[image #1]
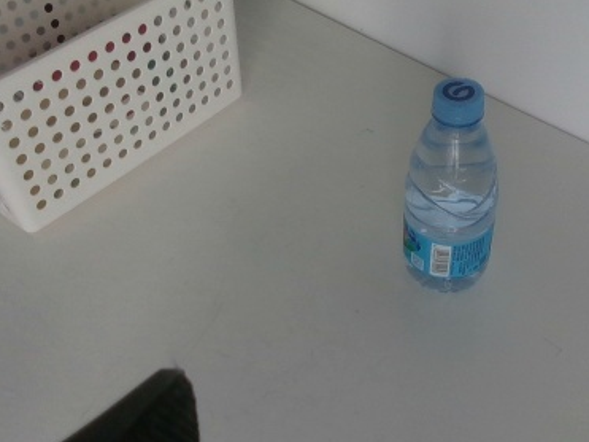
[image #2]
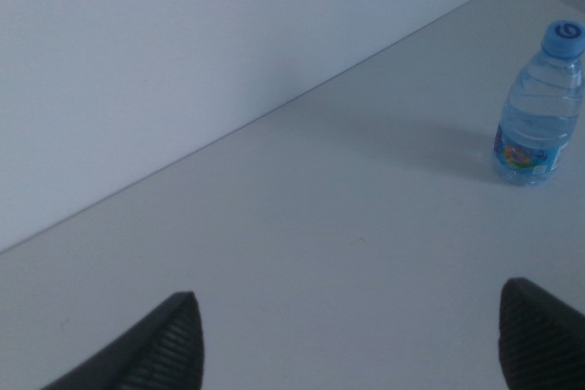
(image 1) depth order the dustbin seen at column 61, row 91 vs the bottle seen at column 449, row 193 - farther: The dustbin
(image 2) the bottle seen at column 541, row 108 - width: 6.3 cm
